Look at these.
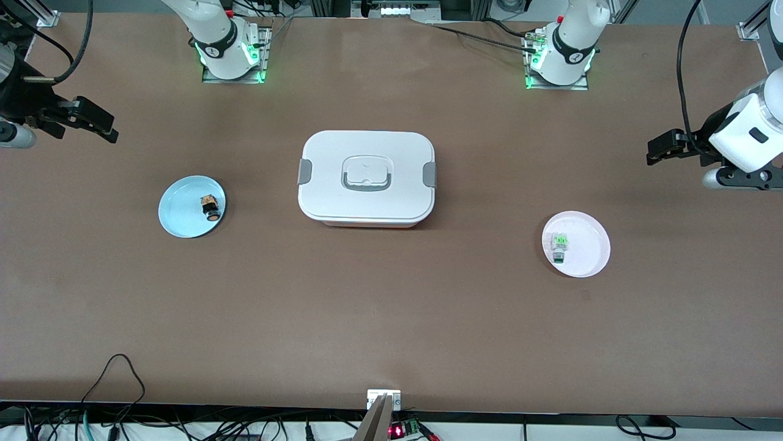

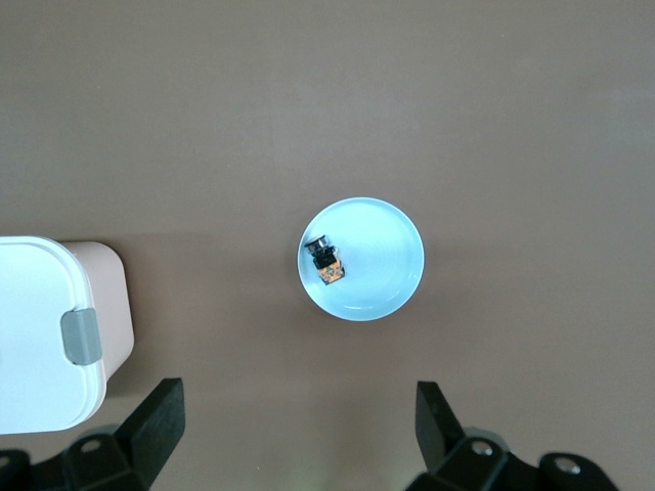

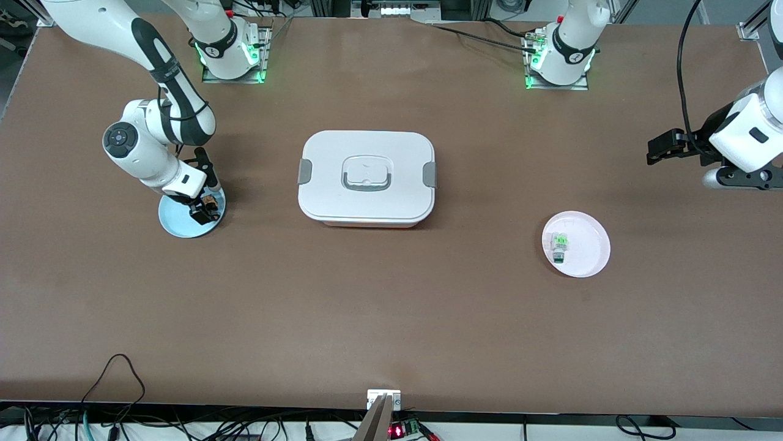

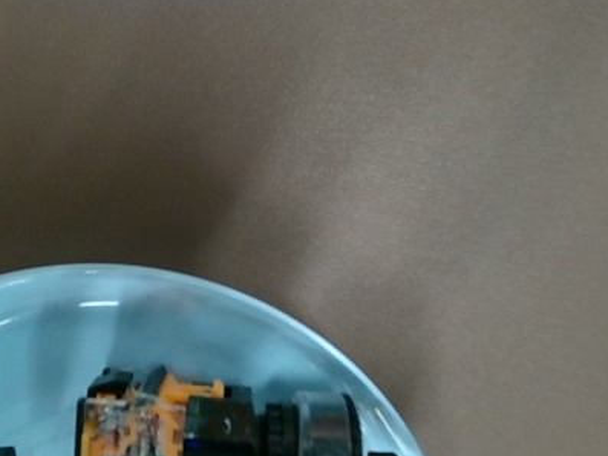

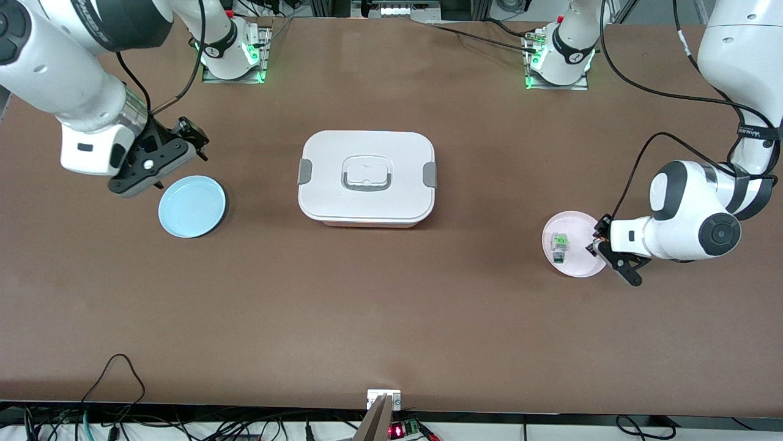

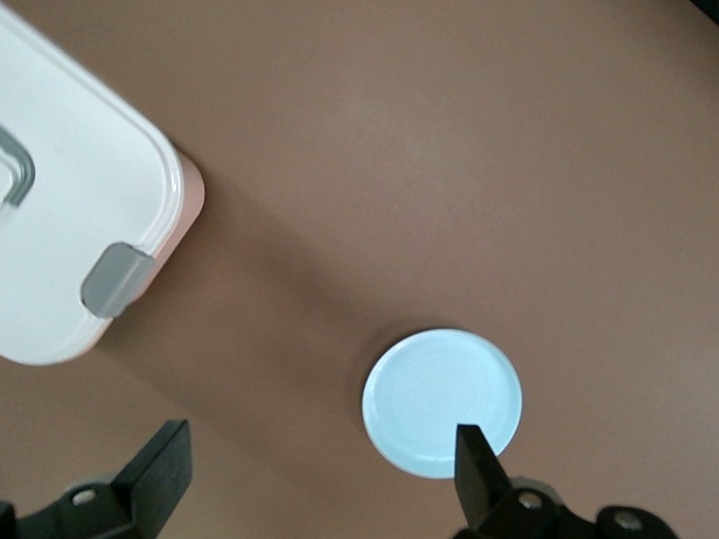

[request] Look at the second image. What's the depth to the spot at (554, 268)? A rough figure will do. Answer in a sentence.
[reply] The spot at (554, 268) has a depth from the camera of 0.60 m.
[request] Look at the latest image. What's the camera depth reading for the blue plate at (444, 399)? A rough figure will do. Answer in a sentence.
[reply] The distance from the camera to the blue plate at (444, 399) is 0.54 m.
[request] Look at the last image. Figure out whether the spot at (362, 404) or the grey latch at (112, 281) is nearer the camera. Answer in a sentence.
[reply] Between the grey latch at (112, 281) and the spot at (362, 404), the one more in the foreground is the grey latch at (112, 281).
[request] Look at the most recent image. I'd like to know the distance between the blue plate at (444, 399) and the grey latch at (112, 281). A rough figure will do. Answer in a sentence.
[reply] As the crow flies, the blue plate at (444, 399) to the grey latch at (112, 281) is 0.38 m.
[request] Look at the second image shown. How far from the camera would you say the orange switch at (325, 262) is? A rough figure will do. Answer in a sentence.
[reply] From where the picture was taken, the orange switch at (325, 262) is about 0.57 m away.
